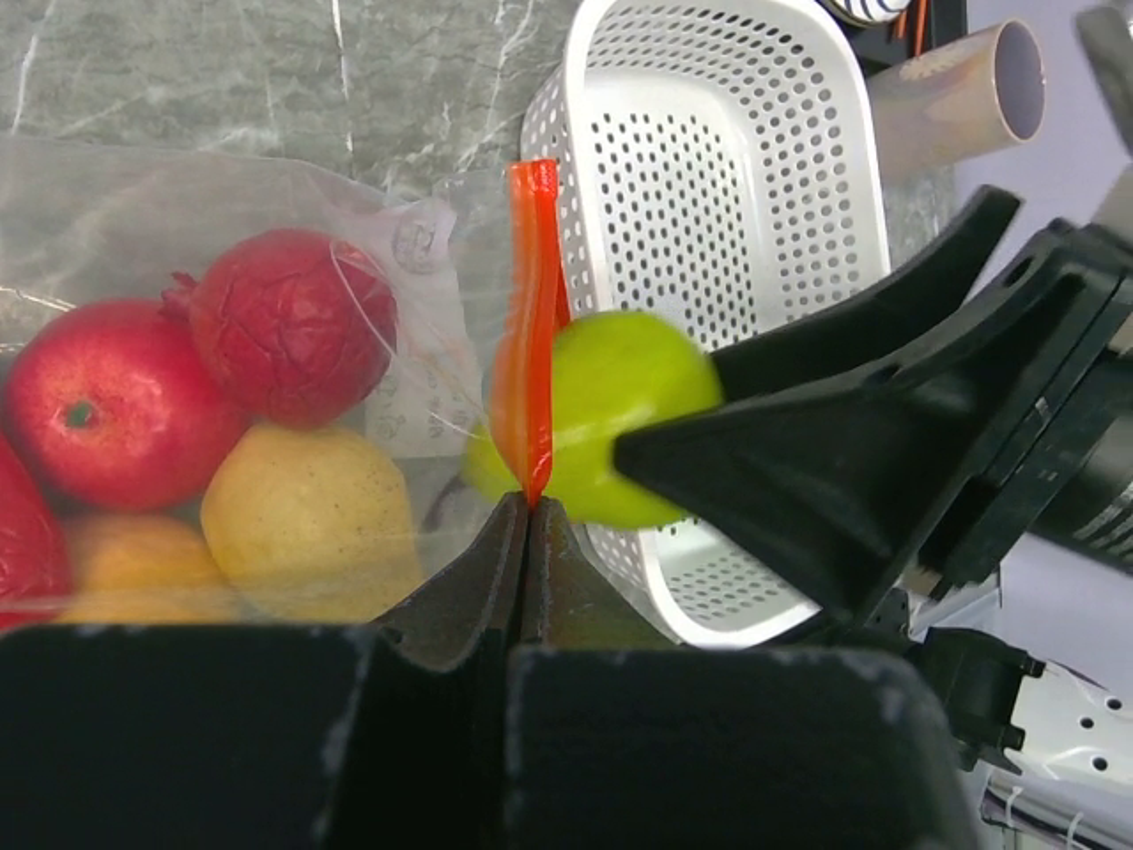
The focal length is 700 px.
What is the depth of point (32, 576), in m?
0.215
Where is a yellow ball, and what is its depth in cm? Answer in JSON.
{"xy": [310, 514], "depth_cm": 25.0}
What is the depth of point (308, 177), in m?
0.325
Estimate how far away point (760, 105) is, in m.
0.462
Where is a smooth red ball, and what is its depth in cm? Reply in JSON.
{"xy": [107, 417], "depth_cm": 22.3}
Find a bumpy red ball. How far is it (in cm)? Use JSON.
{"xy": [292, 319], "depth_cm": 25.4}
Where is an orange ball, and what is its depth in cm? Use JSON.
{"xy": [124, 558], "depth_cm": 22.9}
